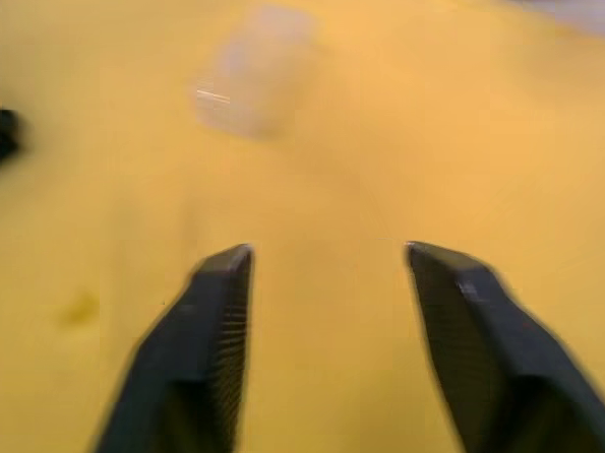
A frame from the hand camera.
1. Can you tell how far pixel 6,133 is from the camera?
Options: 0.05 m | 0.41 m | 0.10 m | 0.20 m
0.20 m
2. Which of the two, pixel 64,324 or pixel 472,294, is further from the camera?
Options: pixel 64,324 | pixel 472,294
pixel 64,324
3. Find out if pixel 180,308 is farther than 0.03 m from the camera
Options: No | Yes
Yes
4. Is pixel 511,302 nearer to the camera than pixel 15,111, or the other way round?
Options: pixel 511,302 | pixel 15,111
pixel 511,302
